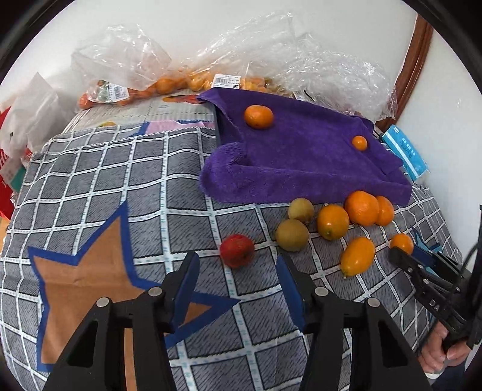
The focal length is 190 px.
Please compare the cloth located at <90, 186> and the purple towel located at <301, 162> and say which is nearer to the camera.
That would be the cloth.
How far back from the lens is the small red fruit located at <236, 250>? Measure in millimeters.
It's 126 mm away.
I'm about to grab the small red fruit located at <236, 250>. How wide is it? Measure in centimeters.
Roughly 2.4 cm.
